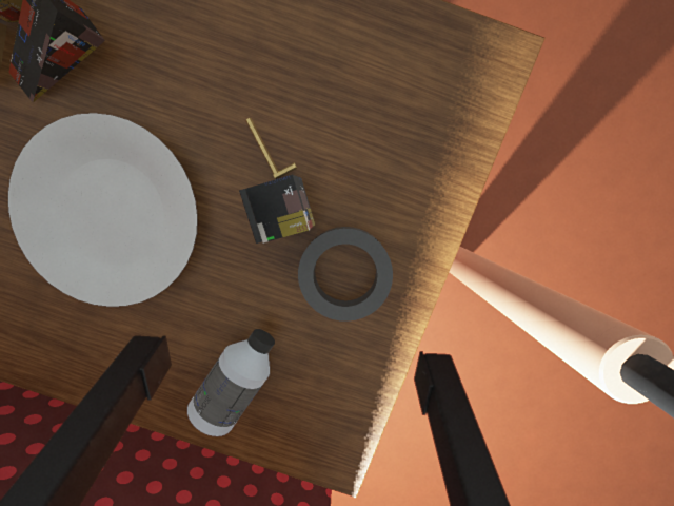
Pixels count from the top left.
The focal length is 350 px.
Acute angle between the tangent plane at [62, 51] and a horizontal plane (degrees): 90°
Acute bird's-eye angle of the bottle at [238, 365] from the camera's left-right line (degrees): 56°
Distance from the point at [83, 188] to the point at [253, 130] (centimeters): 22.2 centimeters
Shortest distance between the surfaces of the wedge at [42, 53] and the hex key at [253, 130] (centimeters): 18.3 centimeters
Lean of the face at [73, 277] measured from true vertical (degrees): 68°
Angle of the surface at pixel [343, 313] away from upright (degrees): 90°
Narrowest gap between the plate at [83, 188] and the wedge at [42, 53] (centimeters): 4.5 centimeters
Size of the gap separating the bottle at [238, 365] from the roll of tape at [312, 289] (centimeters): 6.3 centimeters
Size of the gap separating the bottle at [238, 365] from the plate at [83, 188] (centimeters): 10.2 centimeters
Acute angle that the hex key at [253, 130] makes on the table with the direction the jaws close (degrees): 60°
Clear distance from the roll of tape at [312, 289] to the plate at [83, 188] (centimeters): 12.7 centimeters
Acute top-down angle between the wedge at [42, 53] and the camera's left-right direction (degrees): 35°
